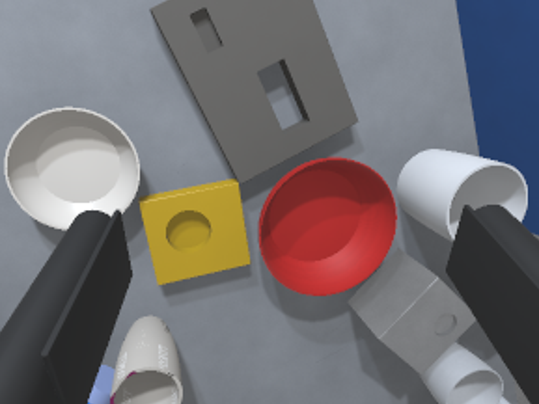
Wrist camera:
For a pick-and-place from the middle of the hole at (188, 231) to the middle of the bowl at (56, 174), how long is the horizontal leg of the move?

10 cm

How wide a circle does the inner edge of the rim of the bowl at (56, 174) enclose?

9 cm

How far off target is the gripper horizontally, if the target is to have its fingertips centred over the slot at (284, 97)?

7 cm

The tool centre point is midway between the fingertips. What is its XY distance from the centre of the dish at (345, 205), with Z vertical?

13 cm

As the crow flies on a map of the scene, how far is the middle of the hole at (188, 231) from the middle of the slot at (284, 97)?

13 cm

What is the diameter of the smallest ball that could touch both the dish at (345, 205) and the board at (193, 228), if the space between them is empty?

1 cm

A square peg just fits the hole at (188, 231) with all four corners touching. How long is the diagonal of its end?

4 cm

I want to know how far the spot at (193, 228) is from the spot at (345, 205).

13 cm

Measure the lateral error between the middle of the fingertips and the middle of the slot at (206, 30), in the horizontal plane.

7 cm

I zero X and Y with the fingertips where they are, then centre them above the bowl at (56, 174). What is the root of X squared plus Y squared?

9 cm

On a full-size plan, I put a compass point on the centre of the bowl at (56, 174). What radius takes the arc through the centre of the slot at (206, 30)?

14 cm

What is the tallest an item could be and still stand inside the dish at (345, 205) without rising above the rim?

3 cm

